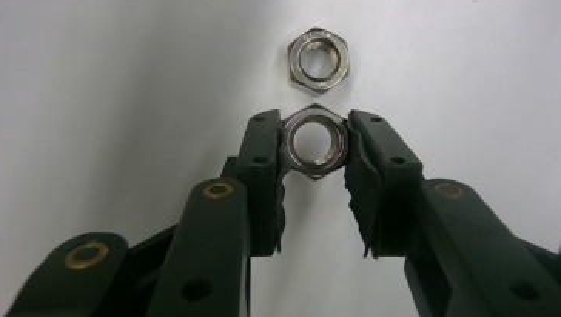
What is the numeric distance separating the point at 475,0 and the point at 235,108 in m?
0.101

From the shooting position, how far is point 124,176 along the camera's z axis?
4.91 inches

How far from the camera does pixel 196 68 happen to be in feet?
0.402

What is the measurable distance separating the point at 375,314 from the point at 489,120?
8.9cm

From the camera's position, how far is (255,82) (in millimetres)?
123

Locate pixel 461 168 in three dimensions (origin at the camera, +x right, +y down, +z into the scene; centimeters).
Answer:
(7.1, 0.4, 12.8)

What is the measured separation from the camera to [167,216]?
0.414 ft

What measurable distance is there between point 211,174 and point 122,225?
3.8cm

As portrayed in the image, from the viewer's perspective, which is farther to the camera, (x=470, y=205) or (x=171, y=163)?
(x=171, y=163)

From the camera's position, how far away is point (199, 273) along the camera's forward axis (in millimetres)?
56

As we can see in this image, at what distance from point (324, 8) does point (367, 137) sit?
58mm

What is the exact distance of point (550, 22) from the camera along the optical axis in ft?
0.410

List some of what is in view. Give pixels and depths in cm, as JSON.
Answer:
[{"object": "small silver hexagonal steel nut", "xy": [316, 142], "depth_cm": 11.7}]

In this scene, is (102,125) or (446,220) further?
(102,125)

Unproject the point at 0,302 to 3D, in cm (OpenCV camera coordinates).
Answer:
(-10.3, 5.3, 12.7)

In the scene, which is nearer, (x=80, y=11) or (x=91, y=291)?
(x=91, y=291)

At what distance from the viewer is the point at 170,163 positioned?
0.125m

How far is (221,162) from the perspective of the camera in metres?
0.125
